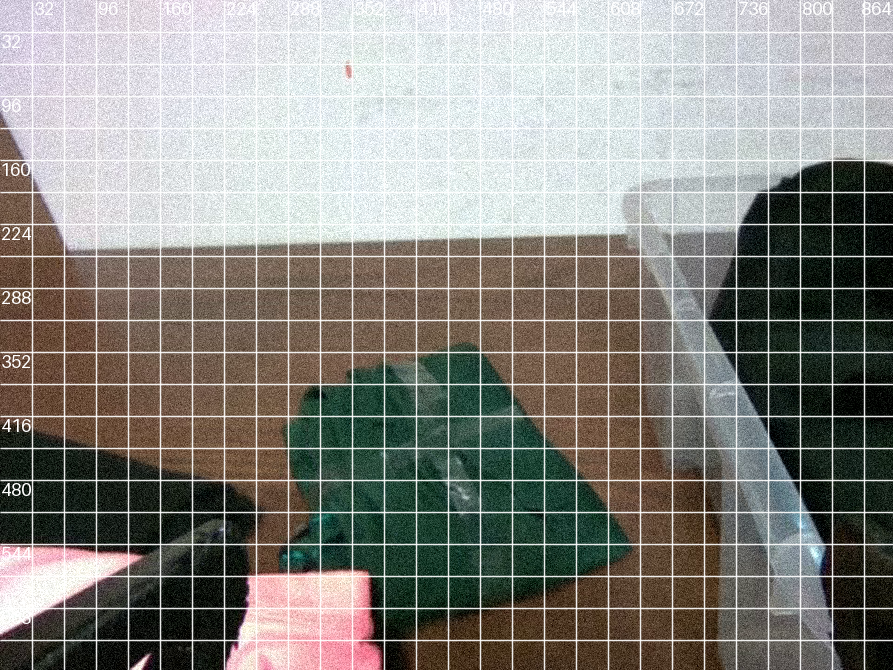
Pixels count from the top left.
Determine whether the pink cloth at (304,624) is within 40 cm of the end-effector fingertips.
yes

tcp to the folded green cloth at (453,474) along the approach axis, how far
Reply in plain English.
About 15.1 cm along the axis.

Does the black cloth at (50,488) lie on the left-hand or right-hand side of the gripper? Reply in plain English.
Hmm, left.

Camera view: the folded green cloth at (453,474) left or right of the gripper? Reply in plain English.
Left, I think.

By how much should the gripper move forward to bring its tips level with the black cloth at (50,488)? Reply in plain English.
I'd say 15.1 cm.

